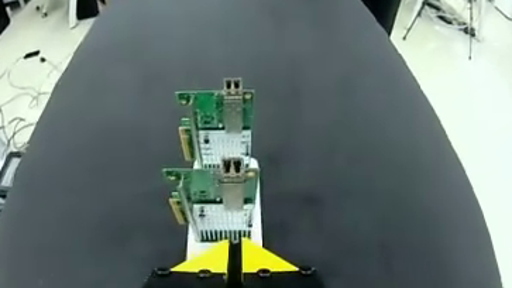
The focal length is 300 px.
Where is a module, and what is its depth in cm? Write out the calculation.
Location: (216, 130)
Endpoints: (180, 126), (252, 121)
Apparent size = √((252 - 180)² + (126 - 121)²) = 72 px
Real size ≈ 6.6 cm
Distance from the camera = focal length × real size / apparent size = 300 × 6.6 / 72 = 27.5 cm
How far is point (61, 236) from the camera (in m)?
0.303
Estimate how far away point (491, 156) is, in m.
1.342
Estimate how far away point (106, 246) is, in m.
0.300
